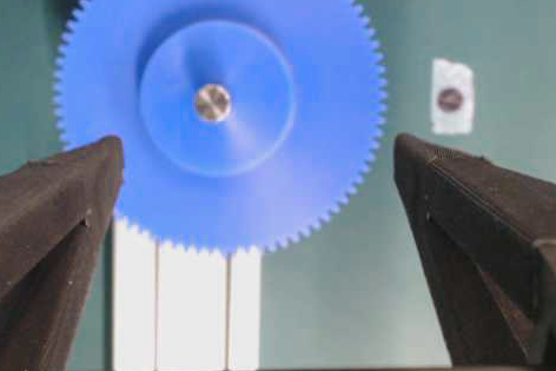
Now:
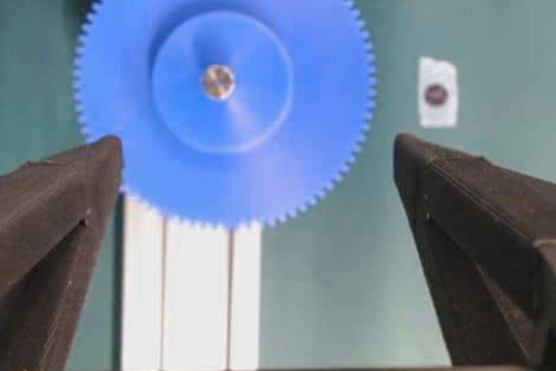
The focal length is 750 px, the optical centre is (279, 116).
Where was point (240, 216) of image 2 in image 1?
[238, 242]
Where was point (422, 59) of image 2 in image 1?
[435, 61]
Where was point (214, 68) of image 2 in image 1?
[208, 89]
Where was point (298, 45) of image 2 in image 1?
[301, 56]
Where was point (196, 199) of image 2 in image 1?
[190, 224]
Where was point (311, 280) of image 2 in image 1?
[315, 299]
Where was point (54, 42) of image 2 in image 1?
[35, 46]
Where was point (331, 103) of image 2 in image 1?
[338, 119]
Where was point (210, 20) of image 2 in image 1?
[203, 30]
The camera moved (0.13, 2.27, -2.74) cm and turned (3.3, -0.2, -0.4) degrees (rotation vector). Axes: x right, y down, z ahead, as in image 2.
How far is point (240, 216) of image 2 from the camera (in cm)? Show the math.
In image 1: (238, 242)
Lens distortion: small
Without the rotation = (238, 242) rotated by (-3.3, 0.2, 0.4) degrees = (239, 287)
Parallax in y = 287 - 216 = 71 px
Pixels from centre = 287 - 116 = 171 px
Depth = (focal length * move down - pixels from centre * move ahead) / parallax = (750 * 2.27 - 171 * (-2.74)) / 71 = (1702.5 - (-468.54)) / 71 = 2171.04 / 71 = 30.6 cm
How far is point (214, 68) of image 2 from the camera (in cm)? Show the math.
In image 1: (208, 89)
Lens distortion: small
Without the rotation = (208, 89) rotated by (-3.3, 0.2, 0.4) degrees = (211, 132)
Parallax in y = 132 - 68 = 64 px
Pixels from centre = 132 - 116 = 16 px
Depth = (focal length * move down - pixels from centre * move ahead) / parallax = (750 * 2.27 - 16 * (-2.74)) / 64 = (1702.5 - (-43.84)) / 64 = 1746.34 / 64 = 27.3 cm
